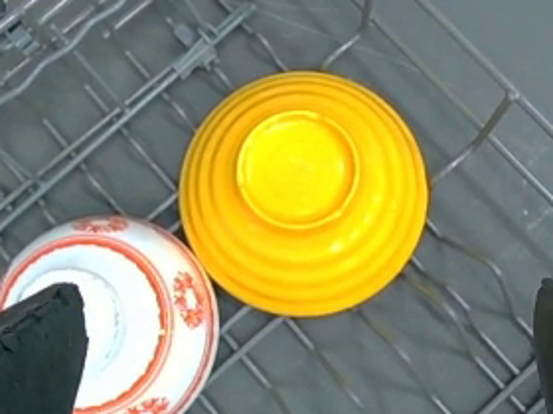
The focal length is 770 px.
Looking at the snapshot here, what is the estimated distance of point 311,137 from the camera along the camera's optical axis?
0.353 m

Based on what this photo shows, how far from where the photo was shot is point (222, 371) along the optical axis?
389mm

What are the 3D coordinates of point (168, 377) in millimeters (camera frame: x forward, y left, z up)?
(350, 48, -77)

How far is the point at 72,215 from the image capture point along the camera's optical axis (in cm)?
41.2

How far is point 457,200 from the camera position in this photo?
1.312 ft

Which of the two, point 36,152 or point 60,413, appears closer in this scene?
point 60,413

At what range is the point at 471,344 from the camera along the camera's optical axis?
385 millimetres

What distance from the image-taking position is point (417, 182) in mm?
378

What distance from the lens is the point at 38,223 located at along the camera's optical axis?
1.352 ft

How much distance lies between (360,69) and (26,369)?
0.323 meters

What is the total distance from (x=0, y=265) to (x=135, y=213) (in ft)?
0.247

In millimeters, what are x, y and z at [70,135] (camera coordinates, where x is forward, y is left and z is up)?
(421, 112, 39)

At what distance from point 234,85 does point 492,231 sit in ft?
0.517

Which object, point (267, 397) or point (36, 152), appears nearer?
point (267, 397)

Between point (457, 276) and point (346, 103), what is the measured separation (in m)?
0.106

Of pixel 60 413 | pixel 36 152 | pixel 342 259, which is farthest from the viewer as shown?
pixel 36 152

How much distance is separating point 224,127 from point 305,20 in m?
0.090

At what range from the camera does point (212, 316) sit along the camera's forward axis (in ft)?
1.228

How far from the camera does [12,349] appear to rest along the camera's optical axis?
117 mm

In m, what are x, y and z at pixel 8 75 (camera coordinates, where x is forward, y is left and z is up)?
(0.368, 0.126, 0.062)

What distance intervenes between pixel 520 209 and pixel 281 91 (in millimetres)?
138

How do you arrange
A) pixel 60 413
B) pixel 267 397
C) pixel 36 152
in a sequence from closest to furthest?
pixel 60 413
pixel 267 397
pixel 36 152
